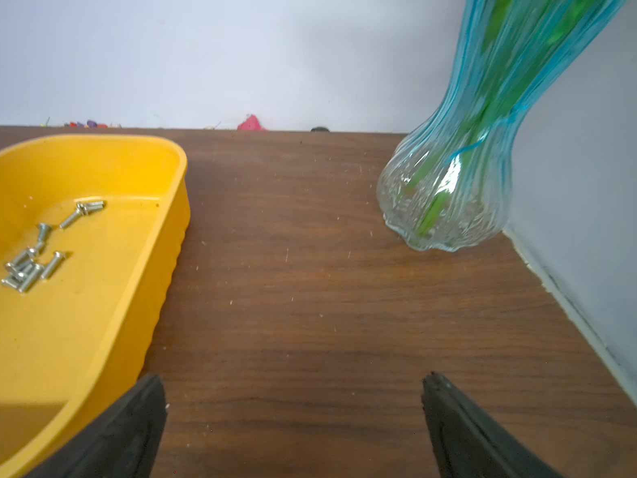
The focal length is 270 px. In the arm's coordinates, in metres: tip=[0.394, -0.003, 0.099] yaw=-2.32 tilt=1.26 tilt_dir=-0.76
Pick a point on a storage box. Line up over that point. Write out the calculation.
Storage box: at (170, 253)
Going straight down, the gripper lands at: (285, 452)
Gap right in the picture ≈ -0.094 m
Gap up in the picture ≈ 0.114 m
Picture right, in the arm's axes = (cos(yaw), sin(yaw)) = (cos(-2.32), sin(-2.32)) = (-0.681, -0.732)
Picture up, in the arm's axes = (-sin(yaw), cos(yaw)) = (0.732, -0.681)
Move = gap right × picture right + gap up × picture up = -0.094 × (-0.681, -0.732) + 0.114 × (0.732, -0.681) = (0.147, -0.009) m
New position = tip + move = (0.394, -0.003) + (0.147, -0.009) = (0.541, -0.012) m
Length of the move = √(0.147² + (-0.009)²) = 0.147 m
Lined up to begin with (within 0.02 m)? 0.147 ≥ 0.02, so no
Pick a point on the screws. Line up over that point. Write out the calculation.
Screws: at (26, 266)
Going straight down, the gripper lands at: (285, 452)
Gap right in the picture ≈ -0.226 m
Gap up in the picture ≈ 0.118 m
Picture right, in the arm's axes = (cos(yaw), sin(yaw)) = (cos(-2.32), sin(-2.32)) = (-0.681, -0.732)
Picture up, in the arm's axes = (-sin(yaw), cos(yaw)) = (0.732, -0.681)
Move = gap right × picture right + gap up × picture up = -0.226 × (-0.681, -0.732) + 0.118 × (0.732, -0.681) = (0.240, 0.085) m
New position = tip + move = (0.394, -0.003) + (0.240, 0.085) = (0.634, 0.082) m
Length of the move = √(0.240² + 0.085²) = 0.255 m
Lined up to begin with (within 0.02 m)? 0.255 ≥ 0.02, so no
